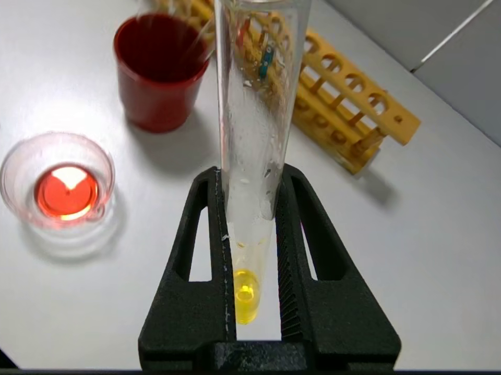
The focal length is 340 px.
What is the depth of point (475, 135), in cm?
47.5
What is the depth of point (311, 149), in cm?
39.7
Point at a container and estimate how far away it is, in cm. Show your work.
Position in the image: (57, 179)
Endpoints: (56, 132), (56, 229)
Size in the image = 229 - 132 = 97 px
True size ≈ 8.4 cm
Distance from the camera = focal length · true size / size in the image = 340 · 8.4 / 97 = 29.4 cm
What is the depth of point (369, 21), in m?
0.48
